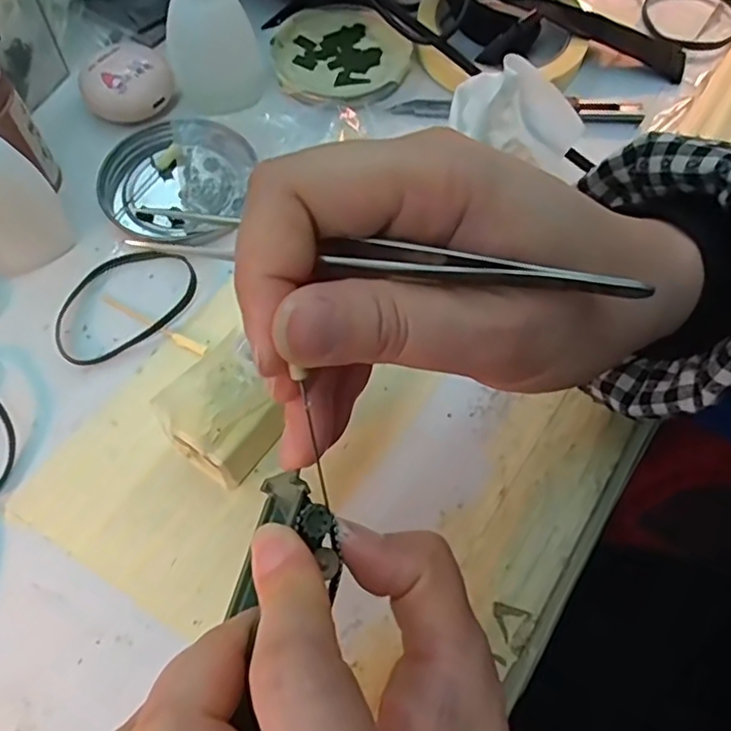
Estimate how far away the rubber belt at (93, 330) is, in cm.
28.8
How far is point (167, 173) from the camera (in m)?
0.313
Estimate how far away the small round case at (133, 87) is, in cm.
33.3
